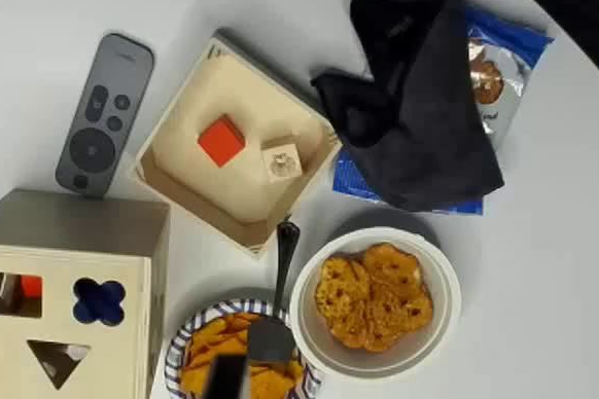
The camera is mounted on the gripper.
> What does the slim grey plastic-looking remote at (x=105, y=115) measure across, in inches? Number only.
1.9
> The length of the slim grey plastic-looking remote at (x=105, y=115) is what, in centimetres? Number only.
14.1
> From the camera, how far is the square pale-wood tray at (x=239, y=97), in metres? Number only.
0.649
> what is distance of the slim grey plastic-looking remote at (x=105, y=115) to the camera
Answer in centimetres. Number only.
64.4
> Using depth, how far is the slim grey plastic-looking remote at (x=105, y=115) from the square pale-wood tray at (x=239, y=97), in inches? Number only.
4.5
